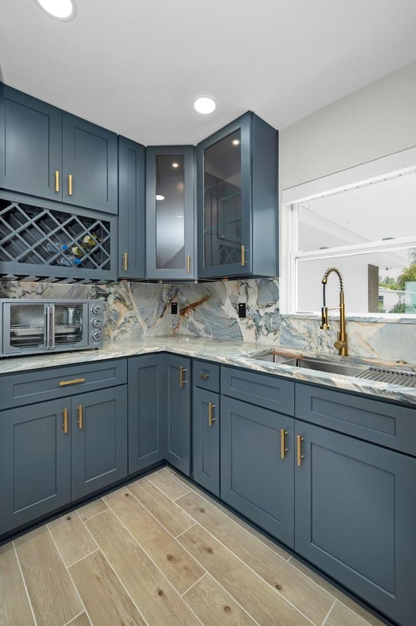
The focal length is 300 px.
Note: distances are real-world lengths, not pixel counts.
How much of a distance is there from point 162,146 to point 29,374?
1.93 m

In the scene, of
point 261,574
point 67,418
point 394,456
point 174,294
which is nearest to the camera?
point 394,456

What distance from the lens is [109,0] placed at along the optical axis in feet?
3.98

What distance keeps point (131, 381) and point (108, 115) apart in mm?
1788

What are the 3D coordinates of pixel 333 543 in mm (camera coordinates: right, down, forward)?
(535, 983, 1303)

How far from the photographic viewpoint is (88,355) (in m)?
1.86

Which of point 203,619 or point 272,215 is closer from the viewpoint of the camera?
point 203,619

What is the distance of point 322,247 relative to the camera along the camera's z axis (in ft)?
6.86

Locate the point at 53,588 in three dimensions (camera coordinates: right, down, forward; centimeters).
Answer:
(-68, 121, 132)

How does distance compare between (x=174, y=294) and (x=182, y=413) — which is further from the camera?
(x=174, y=294)

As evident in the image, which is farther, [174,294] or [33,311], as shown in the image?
[174,294]

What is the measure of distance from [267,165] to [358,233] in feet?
2.56

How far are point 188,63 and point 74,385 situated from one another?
1889mm

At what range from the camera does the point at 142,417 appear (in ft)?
6.89

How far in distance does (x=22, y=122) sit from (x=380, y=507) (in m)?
2.62

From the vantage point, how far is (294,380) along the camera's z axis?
1437mm

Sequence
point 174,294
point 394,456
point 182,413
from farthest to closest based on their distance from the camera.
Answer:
point 174,294, point 182,413, point 394,456

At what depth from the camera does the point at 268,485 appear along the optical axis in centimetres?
156

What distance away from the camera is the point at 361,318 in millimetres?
1797

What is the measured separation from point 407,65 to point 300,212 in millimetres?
935

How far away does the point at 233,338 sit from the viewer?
255 centimetres

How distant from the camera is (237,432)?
1.71 meters

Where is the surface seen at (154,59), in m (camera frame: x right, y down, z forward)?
(-0.28, -1.31, 1.52)
